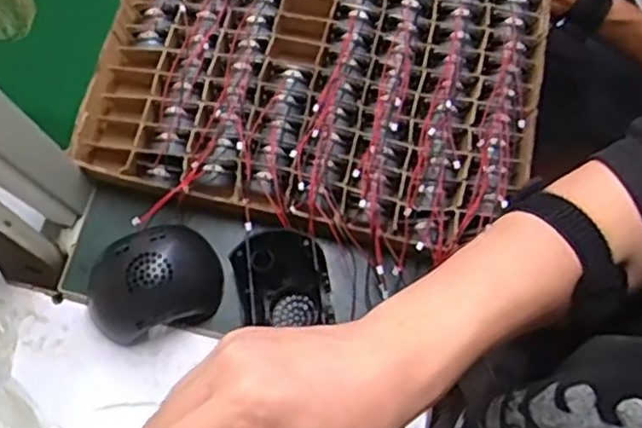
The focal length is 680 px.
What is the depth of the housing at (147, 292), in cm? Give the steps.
Edges: (87, 285), (223, 285)
Actual size ≈ 13.1 cm
Size in pixels = 223 − 87 = 136 px
Distance from the camera = focal length × actual size ÷ size in pixels = 680 × 13.1 ÷ 136 = 65.5 cm
